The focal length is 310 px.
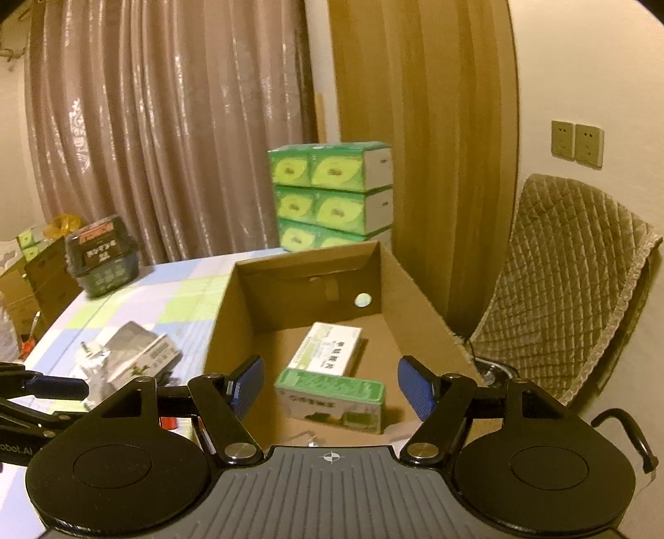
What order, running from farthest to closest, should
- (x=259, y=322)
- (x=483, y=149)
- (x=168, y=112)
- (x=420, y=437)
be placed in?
(x=168, y=112), (x=483, y=149), (x=259, y=322), (x=420, y=437)

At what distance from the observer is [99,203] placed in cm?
137.7

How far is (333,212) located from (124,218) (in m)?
1.43

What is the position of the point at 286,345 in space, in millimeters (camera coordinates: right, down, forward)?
(-65, 87, 458)

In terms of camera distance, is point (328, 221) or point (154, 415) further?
point (328, 221)

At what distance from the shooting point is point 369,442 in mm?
302

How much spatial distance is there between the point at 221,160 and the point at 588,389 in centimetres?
171.8

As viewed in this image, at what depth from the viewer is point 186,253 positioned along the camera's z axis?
1.58m

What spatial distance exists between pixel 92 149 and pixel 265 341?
66.38 inches

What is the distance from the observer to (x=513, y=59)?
1.831ft

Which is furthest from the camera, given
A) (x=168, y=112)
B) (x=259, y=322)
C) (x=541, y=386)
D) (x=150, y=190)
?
(x=150, y=190)

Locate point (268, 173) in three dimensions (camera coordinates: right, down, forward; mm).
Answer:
(-309, -571, 1464)

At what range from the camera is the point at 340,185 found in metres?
0.55

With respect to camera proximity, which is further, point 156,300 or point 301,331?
point 156,300

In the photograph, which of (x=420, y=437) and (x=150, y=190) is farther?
(x=150, y=190)

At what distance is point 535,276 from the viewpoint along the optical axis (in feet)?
2.10

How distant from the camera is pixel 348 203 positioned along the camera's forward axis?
556 millimetres

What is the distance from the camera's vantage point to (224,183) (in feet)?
4.91

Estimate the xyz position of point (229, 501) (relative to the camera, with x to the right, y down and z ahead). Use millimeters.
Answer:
(-17, 37, 42)

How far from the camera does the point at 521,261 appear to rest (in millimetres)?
689

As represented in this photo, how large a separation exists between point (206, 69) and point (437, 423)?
1.70m

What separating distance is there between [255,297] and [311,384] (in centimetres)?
18.7

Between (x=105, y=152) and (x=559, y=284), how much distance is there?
6.558 feet
